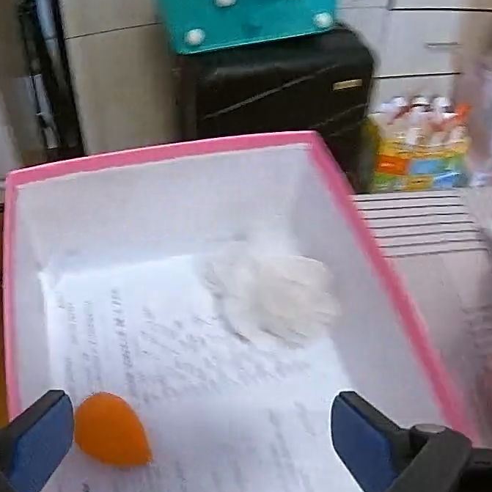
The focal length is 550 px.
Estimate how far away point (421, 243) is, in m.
0.440
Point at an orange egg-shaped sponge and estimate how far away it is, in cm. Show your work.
Position in the image: (110, 431)
Opposite edges: (113, 394), (113, 465)
Apparent size = 465 - 394 = 71 px
Actual size: about 4.3 cm
Distance = focal length * actual size / apparent size = 550 * 4.3 / 71 = 33.3 cm
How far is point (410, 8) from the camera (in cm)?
105.0
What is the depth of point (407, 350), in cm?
27.0
